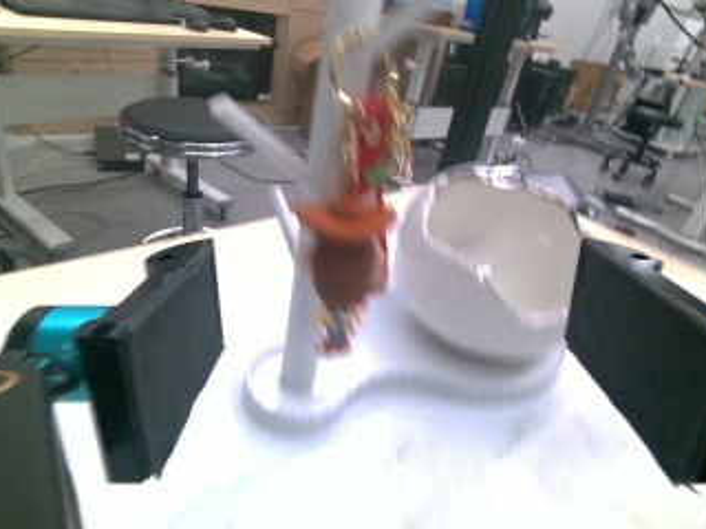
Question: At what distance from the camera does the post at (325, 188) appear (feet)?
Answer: About 0.6 feet

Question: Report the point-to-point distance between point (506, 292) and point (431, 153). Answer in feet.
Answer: About 8.3 feet

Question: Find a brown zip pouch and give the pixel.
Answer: No brown zip pouch in this image

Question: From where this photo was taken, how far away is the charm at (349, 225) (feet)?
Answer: About 0.6 feet

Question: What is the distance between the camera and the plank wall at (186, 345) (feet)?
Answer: Can't see any plank wall

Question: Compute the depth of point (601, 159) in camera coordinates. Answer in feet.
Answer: About 11.3 feet

